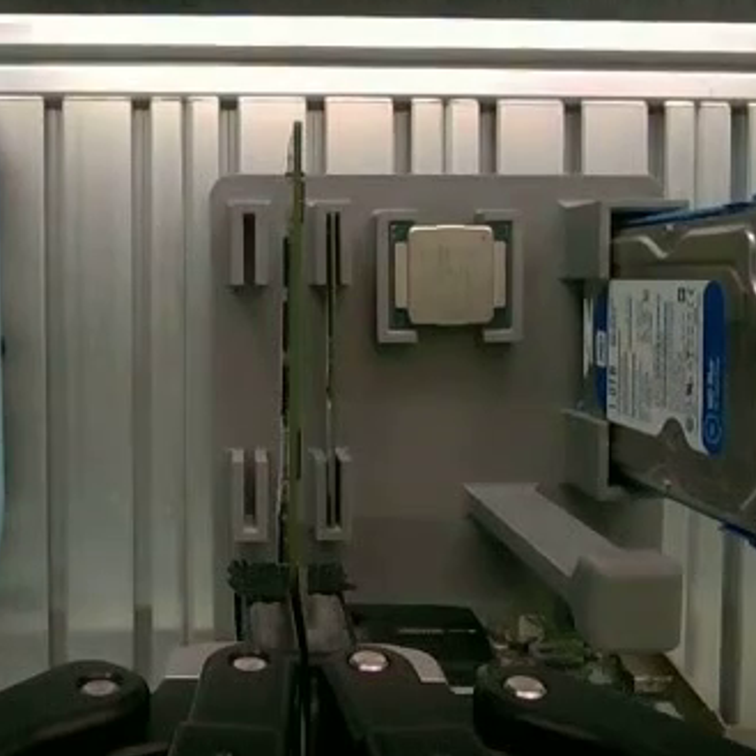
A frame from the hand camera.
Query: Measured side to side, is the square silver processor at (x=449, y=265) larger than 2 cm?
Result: Yes
